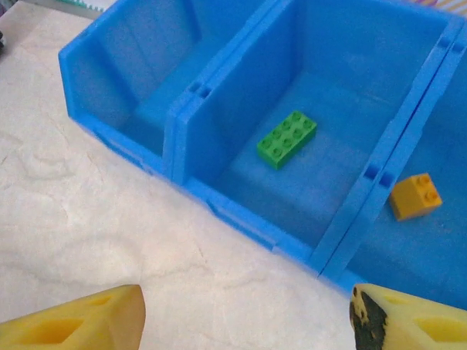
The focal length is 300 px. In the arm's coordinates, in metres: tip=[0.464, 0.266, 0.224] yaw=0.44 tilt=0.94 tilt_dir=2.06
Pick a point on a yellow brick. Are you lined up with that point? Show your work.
Yellow brick: pixel (414, 198)
Spot straight below the gripper: (262, 329)
Offset right in the picture ≈ 0.145 m
Offset up in the picture ≈ 0.106 m
Picture right, in the arm's axes = (cos(yaw), sin(yaw)) = (cos(0.44), sin(0.44)) = (0.905, 0.426)
Picture up, in the arm's axes = (-sin(yaw), cos(yaw)) = (-0.426, 0.905)
Move = offset right × picture right + offset up × picture up = 0.145 × (0.905, 0.426) + 0.106 × (-0.426, 0.905) = (0.086, 0.158) m
Target = tip + move = (0.464, 0.266) + (0.086, 0.158) = (0.550, 0.424) m
Length of the move = √(0.086² + 0.158²) = 0.180 m
Lined up (within 0.02 m)? 0.180 ≥ 0.02, so no
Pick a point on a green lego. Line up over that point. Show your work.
Green lego: pixel (292, 134)
Spot straight below the gripper: (262, 329)
Offset right in the picture ≈ 0.042 m
Offset up in the picture ≈ 0.188 m
Picture right, in the arm's axes = (cos(yaw), sin(yaw)) = (cos(0.44), sin(0.44)) = (0.905, 0.426)
Picture up, in the arm's axes = (-sin(yaw), cos(yaw)) = (-0.426, 0.905)
Move = offset right × picture right + offset up × picture up = 0.042 × (0.905, 0.426) + 0.188 × (-0.426, 0.905) = (-0.042, 0.188) m
Target = tip + move = (0.464, 0.266) + (-0.042, 0.188) = (0.422, 0.454) m
Length of the move = √((-0.042)² + 0.188²) = 0.193 m
Lined up already (within 0.02 m)? 0.193 ≥ 0.02, so no
